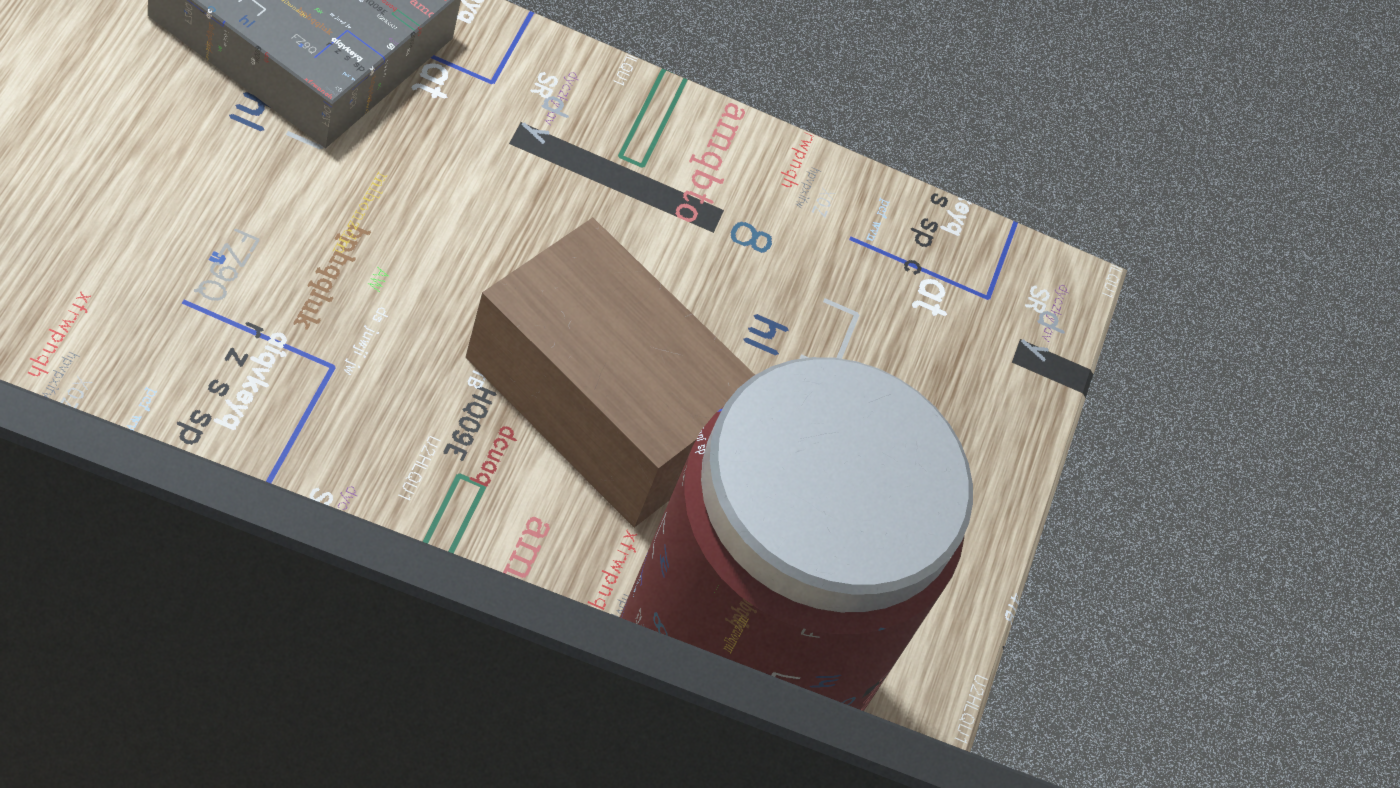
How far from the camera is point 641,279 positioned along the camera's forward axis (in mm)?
836

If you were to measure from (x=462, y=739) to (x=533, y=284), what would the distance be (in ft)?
1.594

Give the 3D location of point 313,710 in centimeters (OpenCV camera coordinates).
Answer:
(-5.6, 4.6, 35.4)

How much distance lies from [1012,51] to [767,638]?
1.553 metres

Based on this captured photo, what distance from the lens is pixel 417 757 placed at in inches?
14.04

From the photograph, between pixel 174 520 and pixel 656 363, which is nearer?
pixel 174 520

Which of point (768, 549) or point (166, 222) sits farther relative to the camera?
point (166, 222)

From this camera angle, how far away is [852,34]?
214.6cm

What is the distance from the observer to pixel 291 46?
87.3 cm

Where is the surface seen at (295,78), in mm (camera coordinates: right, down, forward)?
(-143, -112, 867)

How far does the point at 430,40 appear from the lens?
0.907 metres

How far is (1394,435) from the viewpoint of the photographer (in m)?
2.043

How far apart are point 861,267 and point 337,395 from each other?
0.673ft

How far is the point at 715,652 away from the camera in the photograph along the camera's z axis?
2.333ft

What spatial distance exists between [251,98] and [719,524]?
306mm

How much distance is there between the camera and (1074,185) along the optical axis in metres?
2.110

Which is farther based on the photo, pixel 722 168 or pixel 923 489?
pixel 722 168
